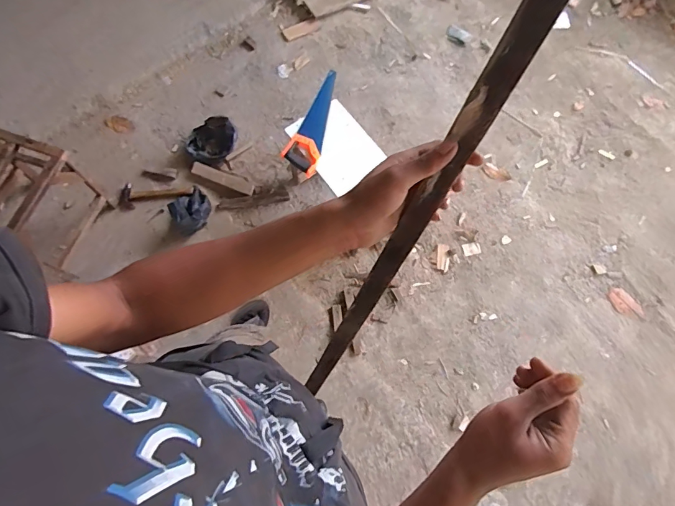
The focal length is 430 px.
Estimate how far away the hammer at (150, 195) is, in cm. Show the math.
Opposite edges: (121, 190), (190, 194)
Real span across the line of sight ≈ 25.8 cm
Span in the image = √((190 − 121)² + (194 − 190)²) = 69 px
Distance from the camera = focal length × real span ÷ span in the image = 430 × 25.8 ÷ 69 = 160.8 cm
